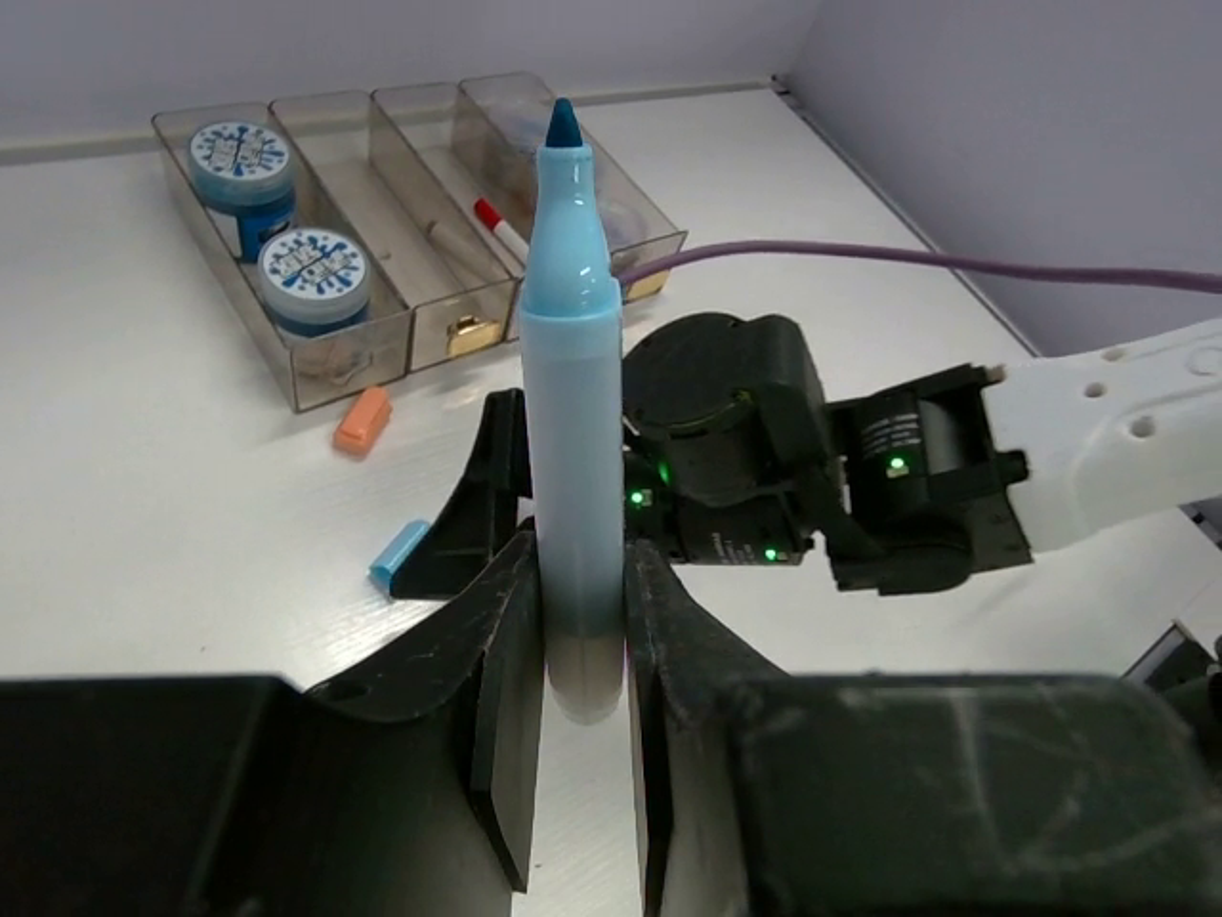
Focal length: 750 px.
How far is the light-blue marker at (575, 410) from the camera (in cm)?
10.2
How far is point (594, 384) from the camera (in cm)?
10.0
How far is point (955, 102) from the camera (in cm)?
78.8
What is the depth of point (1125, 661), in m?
0.557
